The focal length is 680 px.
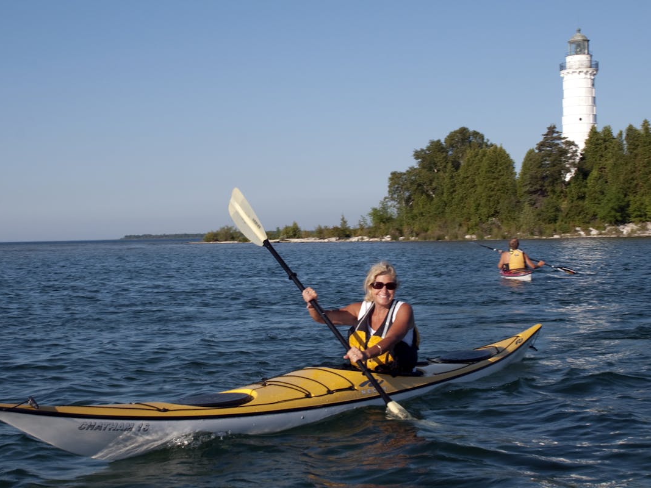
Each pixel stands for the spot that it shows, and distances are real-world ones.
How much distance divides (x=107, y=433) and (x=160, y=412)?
0.43 metres

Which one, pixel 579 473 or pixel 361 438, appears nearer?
pixel 579 473

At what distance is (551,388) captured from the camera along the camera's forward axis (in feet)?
25.1

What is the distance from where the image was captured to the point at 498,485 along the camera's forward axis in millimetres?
4858

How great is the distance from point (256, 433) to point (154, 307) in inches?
444

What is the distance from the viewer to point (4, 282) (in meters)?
26.4

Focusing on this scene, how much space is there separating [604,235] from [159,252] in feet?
141

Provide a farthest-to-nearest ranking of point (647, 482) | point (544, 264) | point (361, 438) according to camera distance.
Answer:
point (544, 264), point (361, 438), point (647, 482)

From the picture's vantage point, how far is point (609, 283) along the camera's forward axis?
18.6 metres

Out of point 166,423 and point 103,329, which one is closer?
point 166,423

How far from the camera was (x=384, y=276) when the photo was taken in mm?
6403

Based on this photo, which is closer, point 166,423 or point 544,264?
point 166,423

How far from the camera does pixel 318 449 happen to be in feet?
18.8

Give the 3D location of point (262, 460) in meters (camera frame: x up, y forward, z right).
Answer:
(-1.75, 5.46, -0.51)

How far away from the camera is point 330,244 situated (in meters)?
77.2

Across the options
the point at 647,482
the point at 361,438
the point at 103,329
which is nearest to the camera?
the point at 647,482

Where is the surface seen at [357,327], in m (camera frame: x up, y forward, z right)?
(-0.83, 6.72, 0.32)

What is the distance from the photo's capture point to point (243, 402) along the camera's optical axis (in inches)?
228

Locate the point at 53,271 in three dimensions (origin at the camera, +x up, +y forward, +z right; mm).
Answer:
(-1394, 34195, -13616)

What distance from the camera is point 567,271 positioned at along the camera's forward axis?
1912 cm

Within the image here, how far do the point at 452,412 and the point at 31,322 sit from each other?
1047cm

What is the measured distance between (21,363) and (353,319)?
5.46 meters

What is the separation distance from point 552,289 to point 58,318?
474 inches
